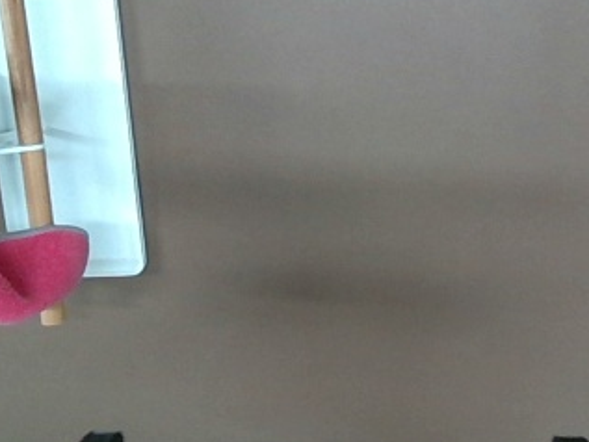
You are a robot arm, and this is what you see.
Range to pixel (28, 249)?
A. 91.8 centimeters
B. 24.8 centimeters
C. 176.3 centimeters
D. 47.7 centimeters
D. 47.7 centimeters
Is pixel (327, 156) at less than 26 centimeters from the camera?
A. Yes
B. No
B. No
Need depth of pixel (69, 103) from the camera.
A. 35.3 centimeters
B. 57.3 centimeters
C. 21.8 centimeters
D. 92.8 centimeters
B. 57.3 centimeters
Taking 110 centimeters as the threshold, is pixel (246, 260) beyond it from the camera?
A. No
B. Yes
A. No
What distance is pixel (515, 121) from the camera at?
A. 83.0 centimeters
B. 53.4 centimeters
B. 53.4 centimeters
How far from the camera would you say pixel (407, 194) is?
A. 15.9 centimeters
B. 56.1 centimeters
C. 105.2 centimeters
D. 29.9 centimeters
B. 56.1 centimeters
